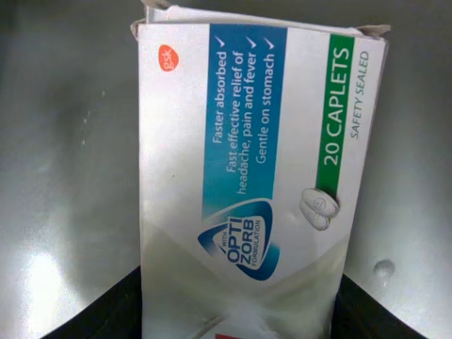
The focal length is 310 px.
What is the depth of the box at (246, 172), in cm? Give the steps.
Actual span ≈ 5.0 cm
Edge pixels: (140, 172), (362, 172)
Span in the image = 362 - 140 = 222 px
Distance = focal length · actual span / span in the image = 310 · 5.0 / 222 = 7.0 cm
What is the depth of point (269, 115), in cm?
6.6
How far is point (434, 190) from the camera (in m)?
0.10
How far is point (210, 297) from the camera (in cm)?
7.5
